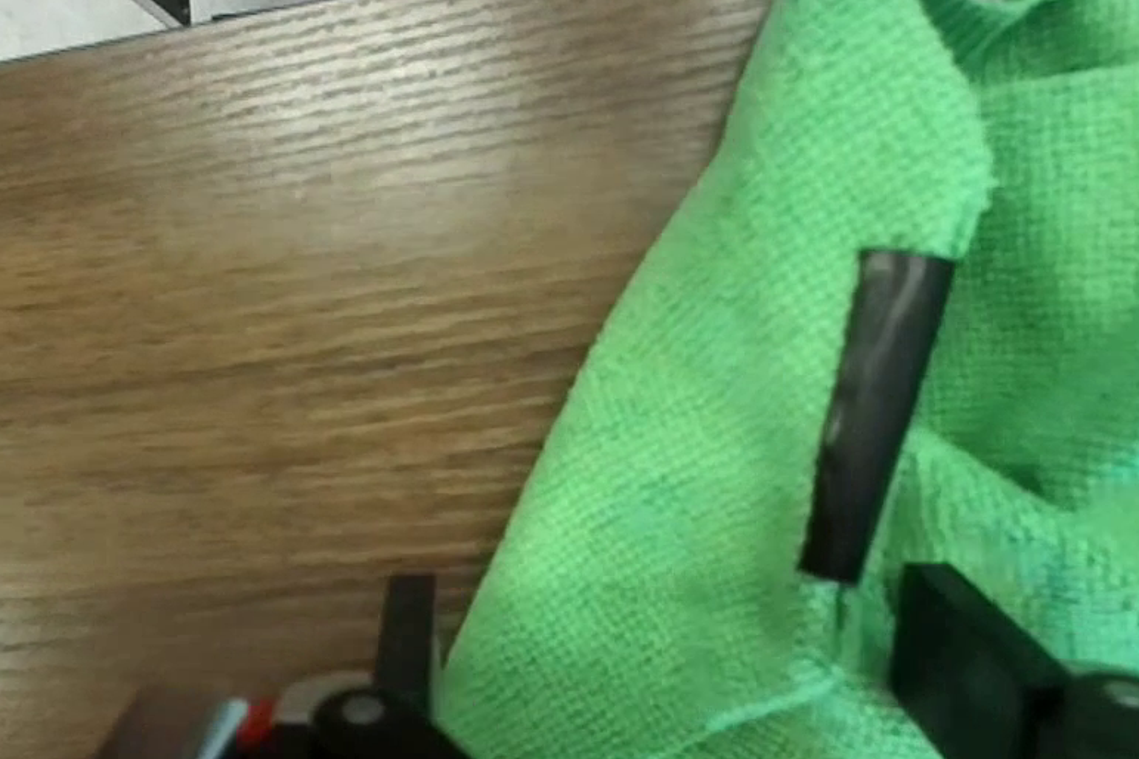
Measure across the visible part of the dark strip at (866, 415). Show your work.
Physical size ≈ 1.3 cm
Edge pixels: (829, 407), (909, 425)
Apparent size = sqrt((909 - 829)^2 + (425 - 407)^2) = 82 px
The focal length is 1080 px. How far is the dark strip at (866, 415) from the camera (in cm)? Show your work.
Distance = focal length * physical size / apparent size = 1080 * 1.3 / 82 = 17.1 cm
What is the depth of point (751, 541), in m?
0.18
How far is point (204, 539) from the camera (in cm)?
23.5
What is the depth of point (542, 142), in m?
0.21
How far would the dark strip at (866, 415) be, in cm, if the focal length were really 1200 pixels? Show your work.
Distance = focal length * physical size / apparent size = 1200 * 1.3 / 82 = 19.0 cm
